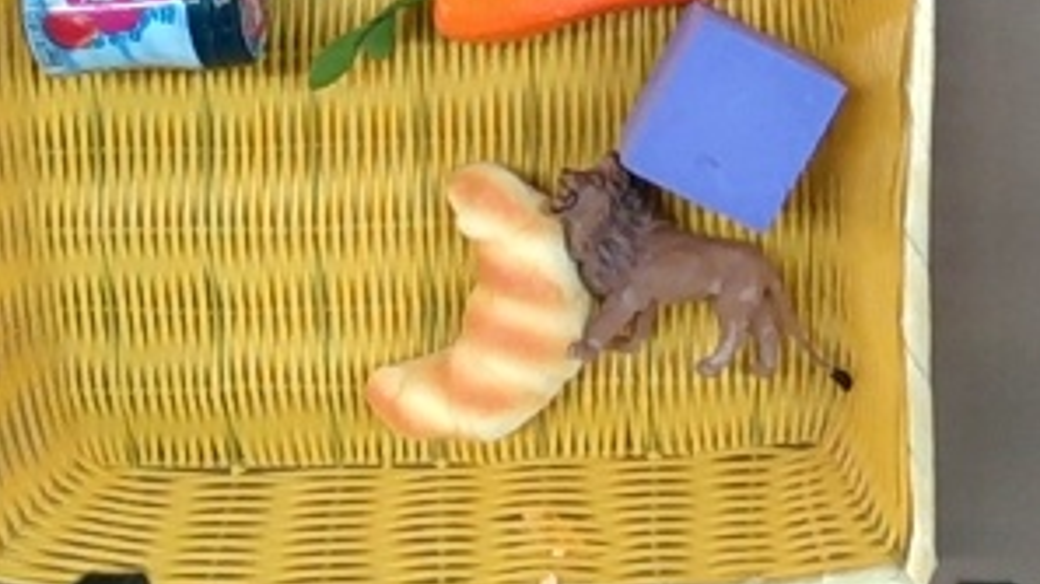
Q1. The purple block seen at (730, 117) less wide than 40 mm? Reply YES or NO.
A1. NO

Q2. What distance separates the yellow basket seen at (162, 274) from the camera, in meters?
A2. 0.559 m

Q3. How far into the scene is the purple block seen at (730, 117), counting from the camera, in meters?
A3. 0.482 m

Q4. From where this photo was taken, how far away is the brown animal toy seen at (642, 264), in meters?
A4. 0.522 m

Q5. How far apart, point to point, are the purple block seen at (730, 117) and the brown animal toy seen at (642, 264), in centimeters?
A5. 7.6 cm

